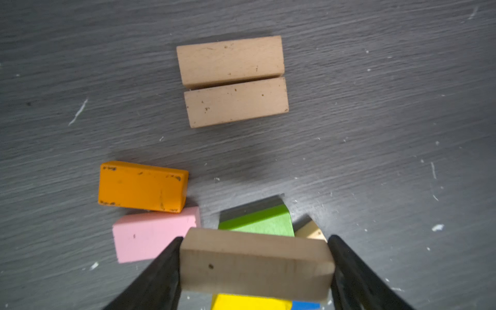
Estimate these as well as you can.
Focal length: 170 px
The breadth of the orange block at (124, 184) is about 3.0 centimetres.
